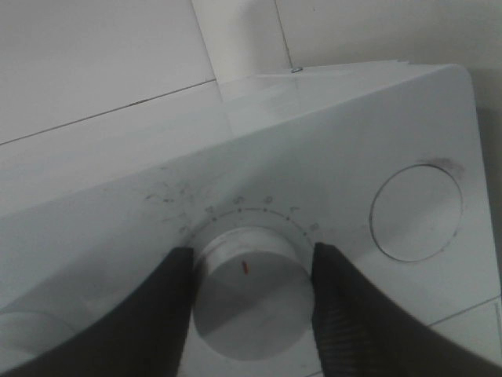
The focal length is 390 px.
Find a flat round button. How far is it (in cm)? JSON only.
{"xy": [415, 214], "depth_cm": 13.5}
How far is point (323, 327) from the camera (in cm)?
10.4
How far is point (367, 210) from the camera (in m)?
0.13
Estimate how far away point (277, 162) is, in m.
0.12
